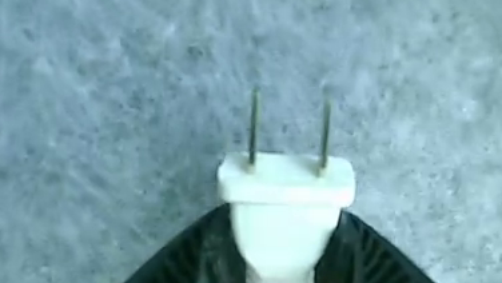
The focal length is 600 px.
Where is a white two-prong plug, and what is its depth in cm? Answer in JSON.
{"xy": [287, 199], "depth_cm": 11.1}
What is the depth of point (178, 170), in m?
0.144
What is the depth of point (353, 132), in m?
0.146
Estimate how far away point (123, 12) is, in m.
0.134
